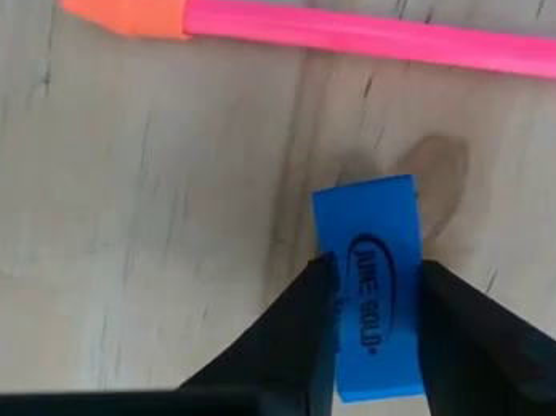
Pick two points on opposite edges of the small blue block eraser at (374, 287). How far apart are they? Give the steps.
Actual size ≈ 4.1 cm
Edges: (363, 181), (387, 399)
Apparent size = √((387 − 363)² + (399 − 181)²) = 219 px
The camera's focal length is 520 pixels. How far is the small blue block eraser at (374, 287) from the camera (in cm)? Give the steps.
Depth = focal length × actual size / apparent size = 520 × 4.1 / 219 = 9.7 cm
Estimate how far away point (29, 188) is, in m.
0.109
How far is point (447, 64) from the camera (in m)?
0.102
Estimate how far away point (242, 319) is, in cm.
11.4
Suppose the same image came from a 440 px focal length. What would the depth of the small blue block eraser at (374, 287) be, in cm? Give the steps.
Depth = focal length × actual size / apparent size = 440 × 4.1 / 219 = 8.2 cm
